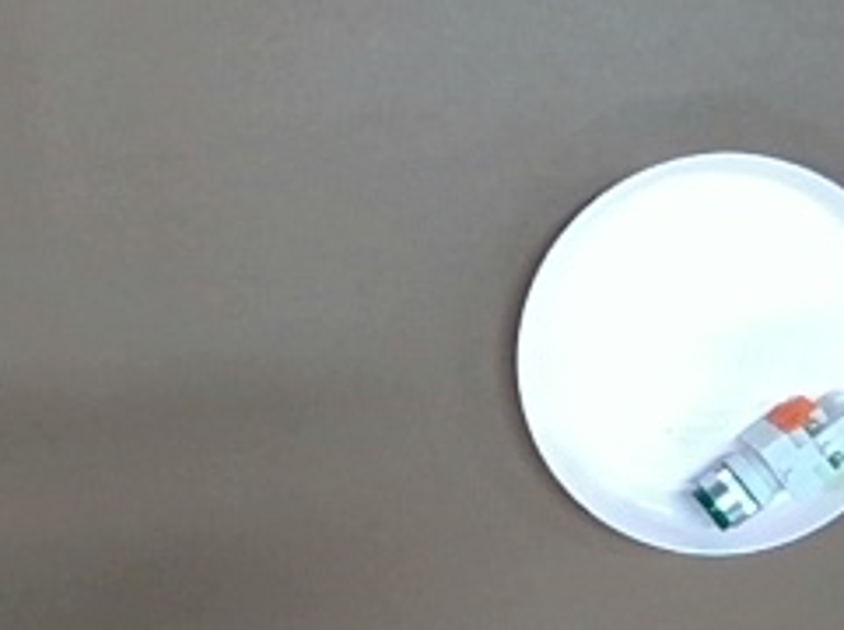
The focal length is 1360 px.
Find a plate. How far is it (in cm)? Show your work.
Location: (726, 281)
Edge pixels: (721, 155), (721, 554)
Apparent size = 554 - 155 = 399 px
Physical size: about 18.4 cm
Distance from the camera = focal length * physical size / apparent size = 1360 * 18.4 / 399 = 62.7 cm
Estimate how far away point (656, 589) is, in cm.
64.7
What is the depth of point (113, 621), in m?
0.660
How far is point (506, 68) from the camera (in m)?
0.621
